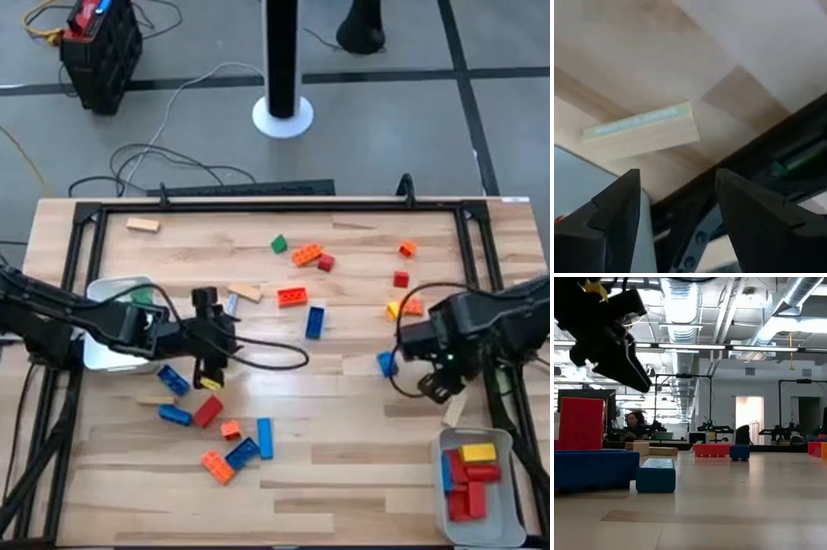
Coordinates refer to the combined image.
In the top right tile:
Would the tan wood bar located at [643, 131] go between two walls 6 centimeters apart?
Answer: yes
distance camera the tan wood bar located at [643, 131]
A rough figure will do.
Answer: 6 inches
